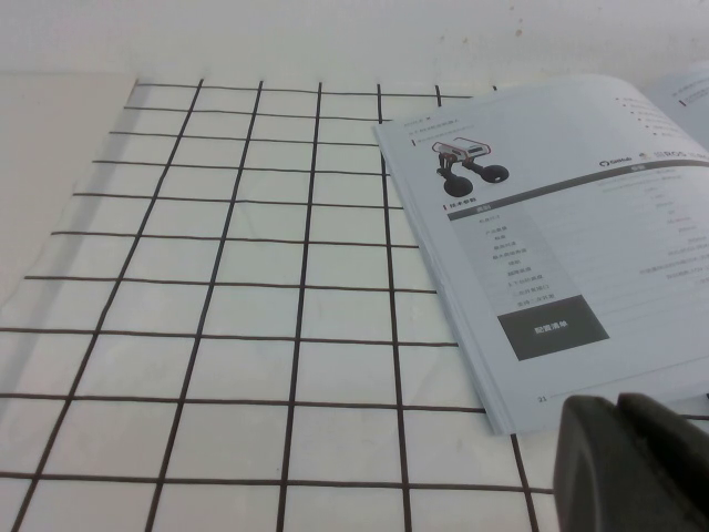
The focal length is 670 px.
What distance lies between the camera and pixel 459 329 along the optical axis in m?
0.333

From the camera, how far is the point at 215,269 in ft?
1.211

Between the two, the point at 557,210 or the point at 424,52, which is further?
the point at 424,52

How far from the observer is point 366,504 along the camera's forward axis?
263 mm

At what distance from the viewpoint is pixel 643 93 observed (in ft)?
1.730

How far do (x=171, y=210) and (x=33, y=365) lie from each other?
5.22 inches

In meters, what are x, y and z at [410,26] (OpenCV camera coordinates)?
(0.047, -0.195, 0.529)

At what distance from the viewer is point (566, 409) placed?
0.109m

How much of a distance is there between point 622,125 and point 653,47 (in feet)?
0.519

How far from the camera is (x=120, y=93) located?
1.729ft

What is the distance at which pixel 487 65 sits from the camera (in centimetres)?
55.2

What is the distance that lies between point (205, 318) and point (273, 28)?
0.940 ft

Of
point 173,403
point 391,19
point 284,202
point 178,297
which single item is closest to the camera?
point 173,403

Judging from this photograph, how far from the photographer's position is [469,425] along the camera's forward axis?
0.293 meters

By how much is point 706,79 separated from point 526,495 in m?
0.396

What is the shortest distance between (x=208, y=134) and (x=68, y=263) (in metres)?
0.156

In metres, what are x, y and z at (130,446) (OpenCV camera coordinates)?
(-0.092, 0.072, 0.281)

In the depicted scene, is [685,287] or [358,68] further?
[358,68]

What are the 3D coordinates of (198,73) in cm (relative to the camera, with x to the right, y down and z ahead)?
(-12.5, -16.4, 55.1)

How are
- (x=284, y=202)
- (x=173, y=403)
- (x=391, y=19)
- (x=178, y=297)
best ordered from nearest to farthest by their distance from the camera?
(x=173, y=403) < (x=178, y=297) < (x=284, y=202) < (x=391, y=19)

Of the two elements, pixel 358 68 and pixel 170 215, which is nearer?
pixel 170 215

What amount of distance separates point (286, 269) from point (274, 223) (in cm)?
4.5

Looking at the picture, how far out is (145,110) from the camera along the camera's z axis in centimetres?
50.7
